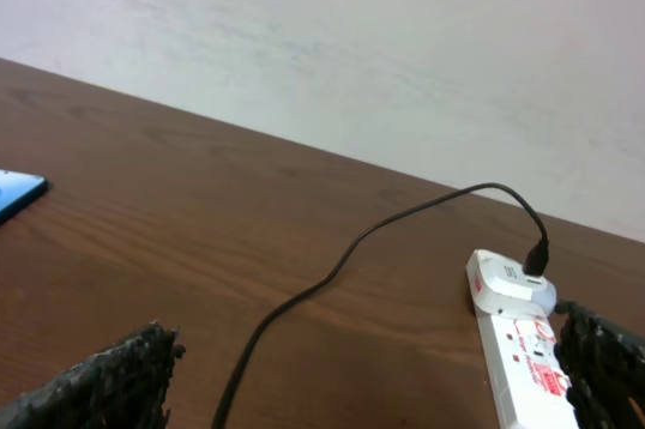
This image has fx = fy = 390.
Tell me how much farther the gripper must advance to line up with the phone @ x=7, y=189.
Approx. 252 millimeters.
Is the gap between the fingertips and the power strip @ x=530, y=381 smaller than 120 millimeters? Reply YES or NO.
NO.
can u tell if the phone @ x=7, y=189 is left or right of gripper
From what I can see, left.
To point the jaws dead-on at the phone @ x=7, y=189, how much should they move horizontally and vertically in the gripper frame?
Go 316 millimeters left and 56 millimeters down.
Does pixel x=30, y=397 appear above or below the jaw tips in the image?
Pixel x=30, y=397 appears below the jaw tips in the image.
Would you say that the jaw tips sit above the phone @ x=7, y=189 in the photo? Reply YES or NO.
NO.
